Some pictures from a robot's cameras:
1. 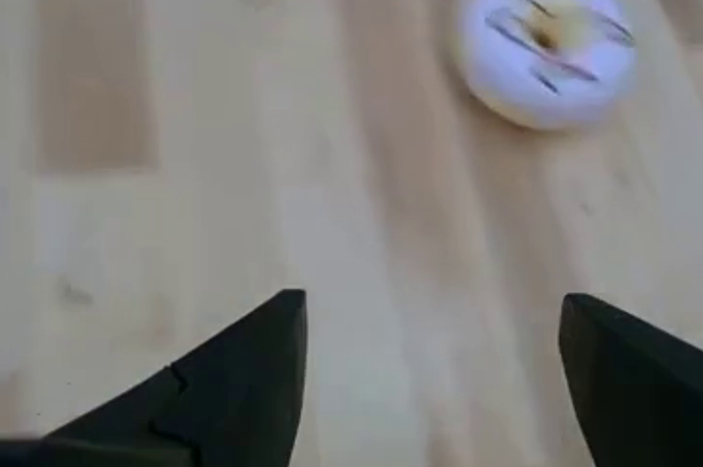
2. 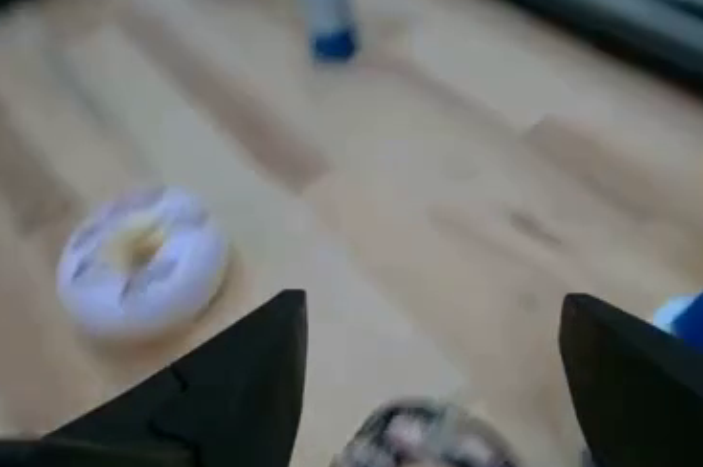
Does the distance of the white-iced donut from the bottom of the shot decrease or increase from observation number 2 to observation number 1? Increase.
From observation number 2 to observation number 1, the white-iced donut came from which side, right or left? Left.
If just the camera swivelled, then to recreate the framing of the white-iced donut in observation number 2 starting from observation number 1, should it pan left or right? Right.
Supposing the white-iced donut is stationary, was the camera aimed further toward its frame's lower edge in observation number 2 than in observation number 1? No.
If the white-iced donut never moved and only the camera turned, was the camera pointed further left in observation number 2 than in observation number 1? No.
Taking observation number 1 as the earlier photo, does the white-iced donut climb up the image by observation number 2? No.
